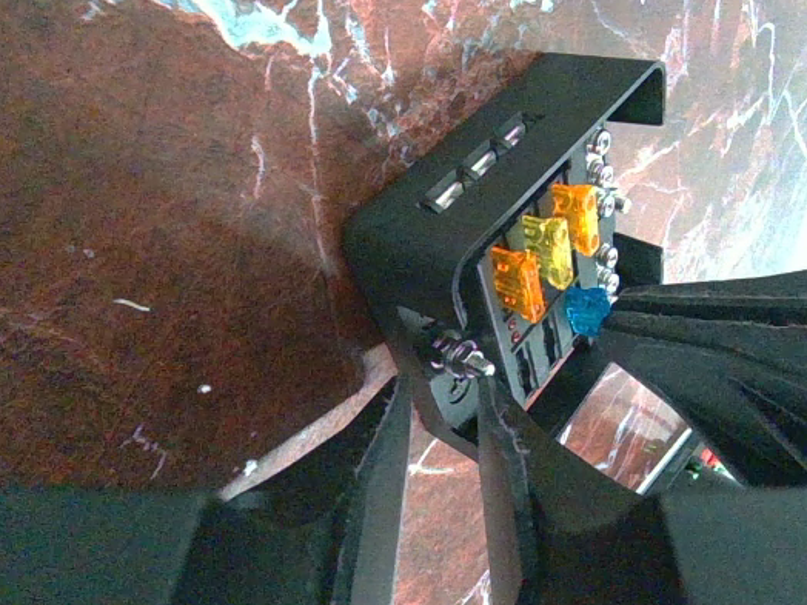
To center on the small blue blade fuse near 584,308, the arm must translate right.
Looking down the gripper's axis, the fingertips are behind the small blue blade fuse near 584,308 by 2.5 cm.
